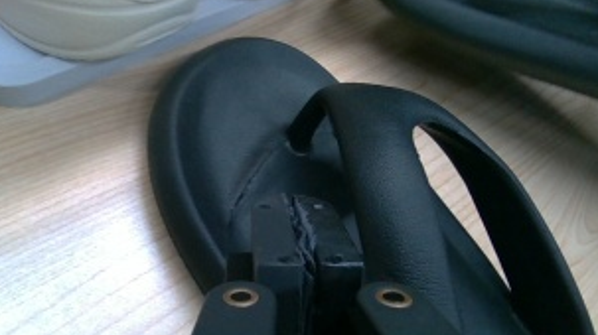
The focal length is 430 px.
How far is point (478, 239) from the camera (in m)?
0.22
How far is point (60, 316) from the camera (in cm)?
14.1
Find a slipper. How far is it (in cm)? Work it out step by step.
Position in the image: (245, 148)
Endpoints: (148, 140), (560, 257)
Apparent size = √((560 − 148)² + (257 − 140)²) = 428 px
Real size ≈ 16.2 cm
Depth = focal length × real size ÷ apparent size = 430 × 16.2 ÷ 428 = 16.3 cm
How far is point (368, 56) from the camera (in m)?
0.25
